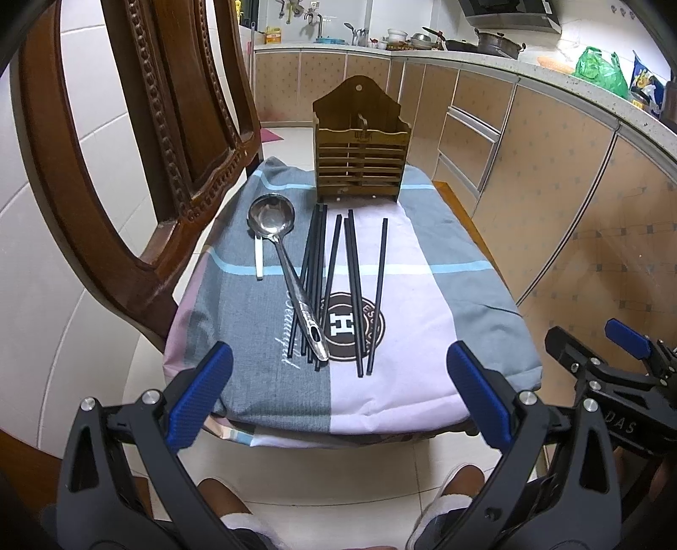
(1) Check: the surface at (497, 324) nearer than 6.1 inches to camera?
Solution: no
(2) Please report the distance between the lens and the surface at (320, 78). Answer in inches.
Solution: 68.5 inches
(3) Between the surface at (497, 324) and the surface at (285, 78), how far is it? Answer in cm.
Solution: 229.4 centimeters
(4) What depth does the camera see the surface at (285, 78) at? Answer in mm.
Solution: 1720 millimeters
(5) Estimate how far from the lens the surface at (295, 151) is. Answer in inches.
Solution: 64.6 inches
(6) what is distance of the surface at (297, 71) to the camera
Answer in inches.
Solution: 65.9 inches
